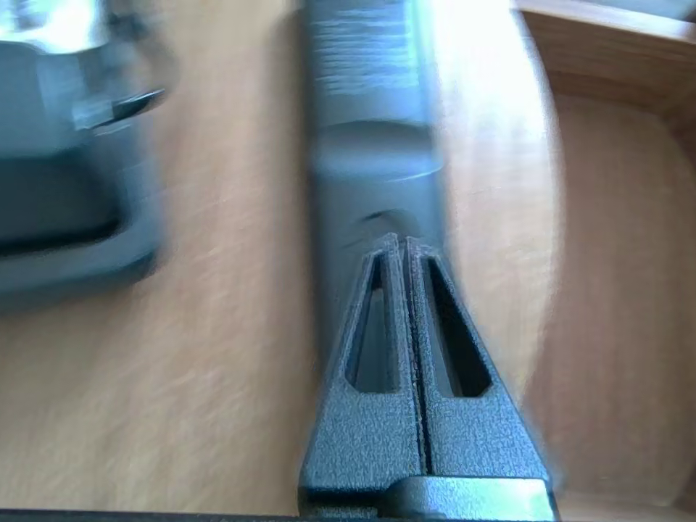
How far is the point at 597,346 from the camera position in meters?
0.266

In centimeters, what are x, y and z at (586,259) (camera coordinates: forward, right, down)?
(27.7, 14.1, -0.1)

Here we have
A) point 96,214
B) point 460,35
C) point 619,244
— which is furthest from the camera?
point 619,244

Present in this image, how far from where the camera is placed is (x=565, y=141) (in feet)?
0.960

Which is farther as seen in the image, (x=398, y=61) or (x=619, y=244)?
(x=619, y=244)

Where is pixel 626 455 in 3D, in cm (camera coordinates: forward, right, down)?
(25.9, 15.7, 11.0)

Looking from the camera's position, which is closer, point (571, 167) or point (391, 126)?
point (391, 126)

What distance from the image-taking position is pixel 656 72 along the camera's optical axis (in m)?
0.273

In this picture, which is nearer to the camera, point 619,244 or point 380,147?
point 380,147

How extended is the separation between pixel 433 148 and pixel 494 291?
55mm

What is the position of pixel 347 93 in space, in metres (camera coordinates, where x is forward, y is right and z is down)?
(0.157, 0.000, -0.055)

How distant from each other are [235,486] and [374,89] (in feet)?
0.482

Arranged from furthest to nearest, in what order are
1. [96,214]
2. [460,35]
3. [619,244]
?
[619,244] → [460,35] → [96,214]

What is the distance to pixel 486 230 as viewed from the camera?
0.173 meters

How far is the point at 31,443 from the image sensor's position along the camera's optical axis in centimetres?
16.8

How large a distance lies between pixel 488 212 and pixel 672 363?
192 millimetres

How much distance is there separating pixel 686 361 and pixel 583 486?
10.1 centimetres

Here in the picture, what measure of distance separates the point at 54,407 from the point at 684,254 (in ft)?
1.123

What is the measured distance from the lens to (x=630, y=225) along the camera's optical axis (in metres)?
0.286

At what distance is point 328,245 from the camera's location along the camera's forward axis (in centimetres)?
14.9

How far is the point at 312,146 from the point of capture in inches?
6.24

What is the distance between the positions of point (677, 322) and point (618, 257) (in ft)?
0.178

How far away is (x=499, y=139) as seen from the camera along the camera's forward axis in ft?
0.590
